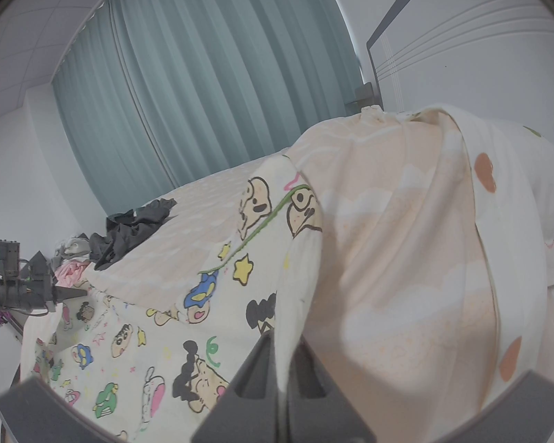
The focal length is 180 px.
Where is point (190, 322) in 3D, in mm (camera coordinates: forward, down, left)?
(115, 76, 66)

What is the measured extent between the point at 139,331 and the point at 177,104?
1.607 metres

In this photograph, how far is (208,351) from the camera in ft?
0.302

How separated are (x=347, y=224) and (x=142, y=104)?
191.8 cm

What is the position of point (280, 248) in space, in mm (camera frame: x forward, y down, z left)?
(95, 15, -2)

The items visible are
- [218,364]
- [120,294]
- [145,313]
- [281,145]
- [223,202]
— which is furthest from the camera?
[281,145]

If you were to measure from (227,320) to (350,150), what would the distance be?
147mm

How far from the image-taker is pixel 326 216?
92 mm

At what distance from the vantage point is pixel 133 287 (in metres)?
0.246

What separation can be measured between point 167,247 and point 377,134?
0.401 meters

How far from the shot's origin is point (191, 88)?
1.100 metres

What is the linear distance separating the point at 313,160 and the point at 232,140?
1339 millimetres

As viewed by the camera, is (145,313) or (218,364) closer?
(218,364)

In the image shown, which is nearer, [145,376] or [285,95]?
[145,376]

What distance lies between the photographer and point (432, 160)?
0.083 metres

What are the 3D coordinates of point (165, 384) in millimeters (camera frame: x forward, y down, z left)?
(86, 118, 84)

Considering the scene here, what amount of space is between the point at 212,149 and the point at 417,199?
1.501m

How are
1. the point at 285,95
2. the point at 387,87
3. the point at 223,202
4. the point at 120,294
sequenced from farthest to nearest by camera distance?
the point at 285,95, the point at 387,87, the point at 223,202, the point at 120,294

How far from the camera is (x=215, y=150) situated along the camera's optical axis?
1.341 metres

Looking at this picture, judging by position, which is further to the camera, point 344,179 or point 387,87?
point 387,87

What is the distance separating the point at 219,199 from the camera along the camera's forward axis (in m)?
0.531

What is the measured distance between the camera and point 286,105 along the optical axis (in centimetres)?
111.6

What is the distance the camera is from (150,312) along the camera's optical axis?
0.133 metres
